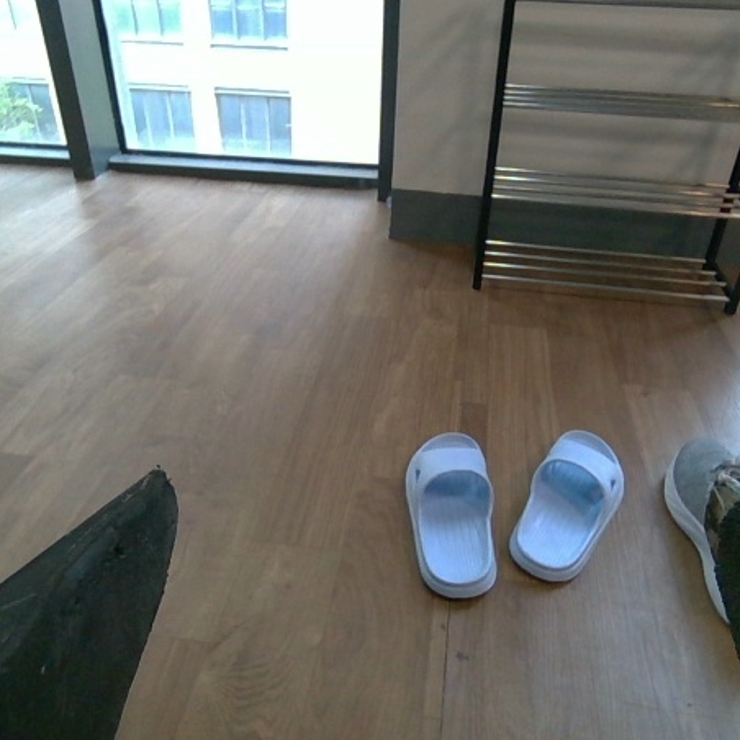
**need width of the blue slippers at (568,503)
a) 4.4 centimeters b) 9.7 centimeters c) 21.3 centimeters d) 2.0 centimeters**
b)

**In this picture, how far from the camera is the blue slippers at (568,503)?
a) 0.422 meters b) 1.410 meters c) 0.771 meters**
c)

